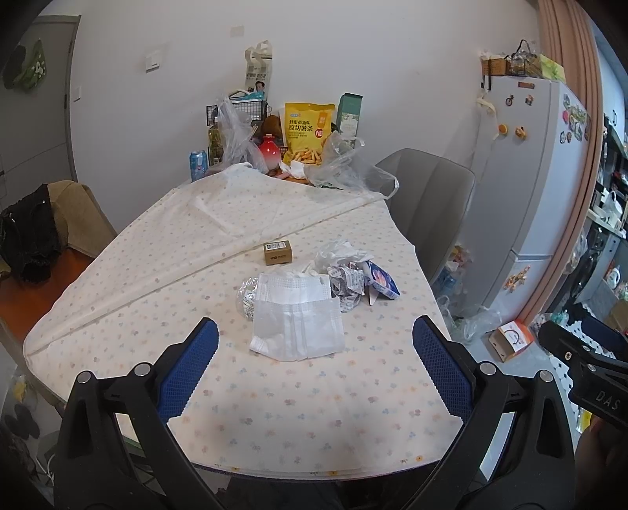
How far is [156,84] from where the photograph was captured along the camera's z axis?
84.5 centimetres

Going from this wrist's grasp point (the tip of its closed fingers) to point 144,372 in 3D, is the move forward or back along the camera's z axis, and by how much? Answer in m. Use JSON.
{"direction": "back", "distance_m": 0.071}

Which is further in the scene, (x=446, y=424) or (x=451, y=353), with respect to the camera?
(x=446, y=424)

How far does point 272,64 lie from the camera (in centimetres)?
86.8

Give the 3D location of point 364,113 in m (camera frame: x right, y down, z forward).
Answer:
(0.243, -0.669, 1.016)

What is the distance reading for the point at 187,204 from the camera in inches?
22.76

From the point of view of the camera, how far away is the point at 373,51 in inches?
33.01

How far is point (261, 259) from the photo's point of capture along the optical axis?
424mm

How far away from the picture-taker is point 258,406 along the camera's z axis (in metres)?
0.208

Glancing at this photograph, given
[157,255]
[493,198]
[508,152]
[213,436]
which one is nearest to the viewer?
[213,436]

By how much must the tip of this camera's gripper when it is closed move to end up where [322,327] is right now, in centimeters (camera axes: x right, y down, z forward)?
(1.0, 5.0, 12.8)

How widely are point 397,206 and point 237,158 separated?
0.643 m

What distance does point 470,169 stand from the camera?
1.115m

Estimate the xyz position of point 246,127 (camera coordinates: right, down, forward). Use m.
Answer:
(-0.237, -0.436, 0.746)

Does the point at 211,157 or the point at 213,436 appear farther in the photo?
the point at 211,157

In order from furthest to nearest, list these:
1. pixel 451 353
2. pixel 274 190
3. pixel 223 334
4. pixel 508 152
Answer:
pixel 508 152 → pixel 274 190 → pixel 223 334 → pixel 451 353

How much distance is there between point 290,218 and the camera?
55.9 cm

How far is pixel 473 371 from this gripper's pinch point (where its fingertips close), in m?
0.088

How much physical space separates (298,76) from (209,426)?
4.045 feet

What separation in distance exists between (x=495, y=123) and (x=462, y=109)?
0.681 feet

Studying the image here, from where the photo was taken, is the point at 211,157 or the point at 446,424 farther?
the point at 211,157

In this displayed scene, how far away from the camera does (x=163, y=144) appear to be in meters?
1.032

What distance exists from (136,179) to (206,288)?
50.50 inches

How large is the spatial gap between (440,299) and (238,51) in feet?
5.138

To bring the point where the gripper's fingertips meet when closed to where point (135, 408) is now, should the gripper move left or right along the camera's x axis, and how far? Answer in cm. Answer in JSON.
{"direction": "left", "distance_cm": 5.1}

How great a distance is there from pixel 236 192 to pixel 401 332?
1.775ft

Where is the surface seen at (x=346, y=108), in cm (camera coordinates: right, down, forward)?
(14.8, -63.9, 94.3)
